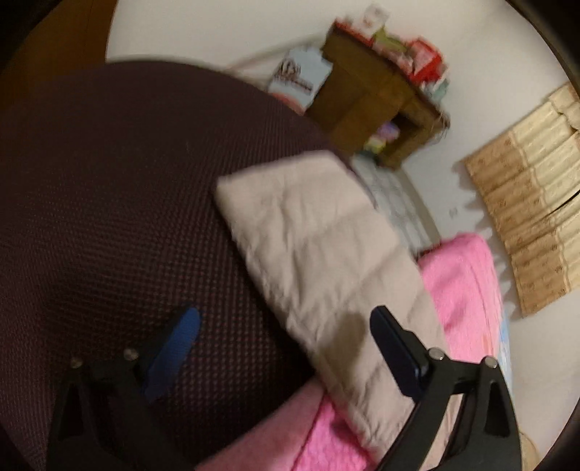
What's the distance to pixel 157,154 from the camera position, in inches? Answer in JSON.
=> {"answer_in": 4.8}
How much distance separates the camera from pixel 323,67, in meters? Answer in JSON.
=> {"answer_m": 0.904}
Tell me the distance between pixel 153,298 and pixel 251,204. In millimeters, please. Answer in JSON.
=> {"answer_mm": 75}
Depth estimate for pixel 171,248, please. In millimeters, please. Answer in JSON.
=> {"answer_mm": 103}
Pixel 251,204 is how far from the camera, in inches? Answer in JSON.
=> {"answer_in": 5.0}
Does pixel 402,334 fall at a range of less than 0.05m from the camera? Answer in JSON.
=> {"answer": false}
